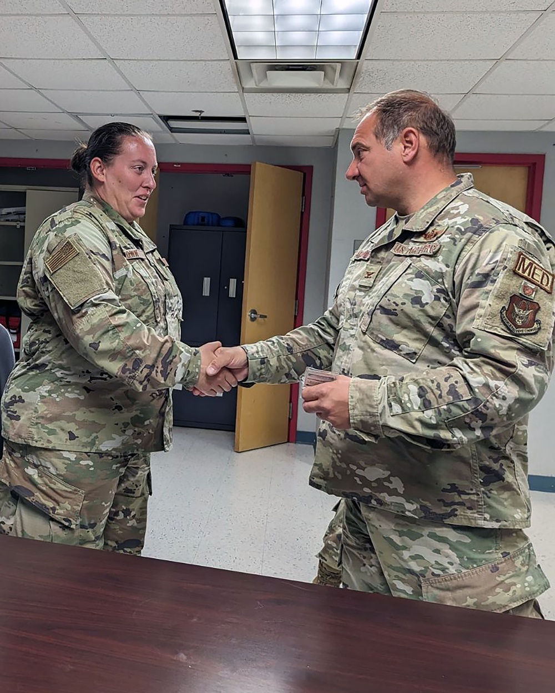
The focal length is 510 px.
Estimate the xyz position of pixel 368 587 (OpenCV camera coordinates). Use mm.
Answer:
(222, 586, 1234)

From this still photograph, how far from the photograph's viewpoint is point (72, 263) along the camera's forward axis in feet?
4.19

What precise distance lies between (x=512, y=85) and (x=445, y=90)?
356mm

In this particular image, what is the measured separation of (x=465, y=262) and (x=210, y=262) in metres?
3.72

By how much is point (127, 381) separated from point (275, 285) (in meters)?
2.99

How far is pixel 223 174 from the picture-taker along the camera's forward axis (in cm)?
478

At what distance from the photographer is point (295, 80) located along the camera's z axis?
2.96m

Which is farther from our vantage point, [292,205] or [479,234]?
[292,205]

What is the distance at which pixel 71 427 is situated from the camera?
140cm

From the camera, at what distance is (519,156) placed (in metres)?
3.68

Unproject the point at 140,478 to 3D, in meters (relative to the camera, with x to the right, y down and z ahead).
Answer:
(-0.44, 0.42, 1.63)

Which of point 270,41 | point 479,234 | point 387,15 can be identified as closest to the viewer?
point 479,234

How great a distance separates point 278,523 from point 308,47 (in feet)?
8.33

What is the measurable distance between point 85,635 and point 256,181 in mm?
3709

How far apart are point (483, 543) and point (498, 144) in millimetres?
3448

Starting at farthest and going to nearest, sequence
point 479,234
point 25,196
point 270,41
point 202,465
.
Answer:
point 25,196
point 202,465
point 270,41
point 479,234

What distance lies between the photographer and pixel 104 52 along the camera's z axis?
264 cm

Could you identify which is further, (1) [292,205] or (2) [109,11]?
(1) [292,205]

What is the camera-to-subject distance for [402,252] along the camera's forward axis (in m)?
1.16

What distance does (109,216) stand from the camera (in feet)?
4.94

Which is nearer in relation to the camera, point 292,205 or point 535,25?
point 535,25

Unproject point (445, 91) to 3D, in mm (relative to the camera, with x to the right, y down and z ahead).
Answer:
(985, -1491, 2963)

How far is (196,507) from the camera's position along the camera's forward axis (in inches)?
115
